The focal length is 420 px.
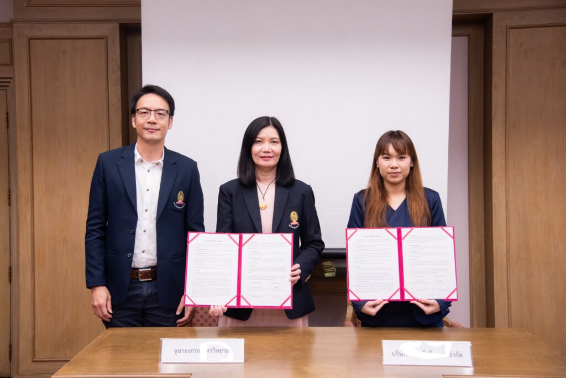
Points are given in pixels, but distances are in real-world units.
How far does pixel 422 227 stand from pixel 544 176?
75.4 inches

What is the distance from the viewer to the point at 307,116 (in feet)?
9.05

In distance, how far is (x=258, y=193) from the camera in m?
1.83

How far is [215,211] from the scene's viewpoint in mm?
2811

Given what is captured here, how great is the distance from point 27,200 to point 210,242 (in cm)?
209

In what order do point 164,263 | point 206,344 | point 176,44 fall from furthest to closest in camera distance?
1. point 176,44
2. point 164,263
3. point 206,344

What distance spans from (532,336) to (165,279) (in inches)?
57.1

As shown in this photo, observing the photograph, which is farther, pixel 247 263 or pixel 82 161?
pixel 82 161

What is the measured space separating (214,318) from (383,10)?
7.23 ft

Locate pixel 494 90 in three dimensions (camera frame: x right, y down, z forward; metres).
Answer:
(1.48, -0.68, 2.92)

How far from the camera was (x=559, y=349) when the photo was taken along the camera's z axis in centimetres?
293

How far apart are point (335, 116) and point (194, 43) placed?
104cm

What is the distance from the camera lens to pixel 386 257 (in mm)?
1555

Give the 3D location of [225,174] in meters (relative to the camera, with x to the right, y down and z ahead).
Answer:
(-0.38, -0.10, 2.77)

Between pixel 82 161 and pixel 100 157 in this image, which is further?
pixel 82 161

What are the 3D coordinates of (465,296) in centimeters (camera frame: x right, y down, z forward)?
(139, 82, 318)

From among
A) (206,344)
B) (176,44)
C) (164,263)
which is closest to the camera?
(206,344)

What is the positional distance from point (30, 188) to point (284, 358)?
2.47m

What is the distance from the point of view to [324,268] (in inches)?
111

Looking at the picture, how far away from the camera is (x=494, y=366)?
49.3 inches

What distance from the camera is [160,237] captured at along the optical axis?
183cm

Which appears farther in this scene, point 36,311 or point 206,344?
point 36,311

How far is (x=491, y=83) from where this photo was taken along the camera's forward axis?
2.94 m
